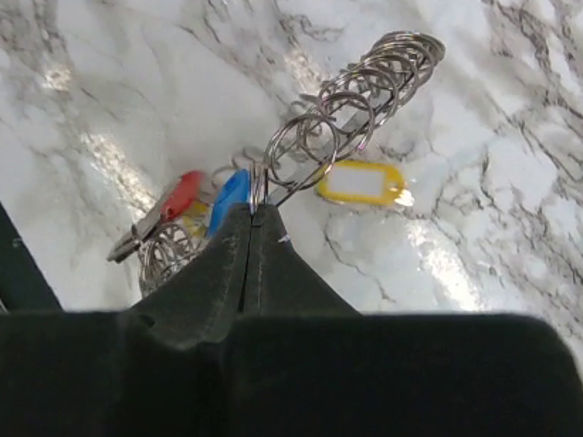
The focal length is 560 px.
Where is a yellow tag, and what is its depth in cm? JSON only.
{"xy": [353, 182], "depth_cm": 30.5}
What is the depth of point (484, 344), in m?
0.03
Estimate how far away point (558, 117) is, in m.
0.31
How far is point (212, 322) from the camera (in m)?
0.07
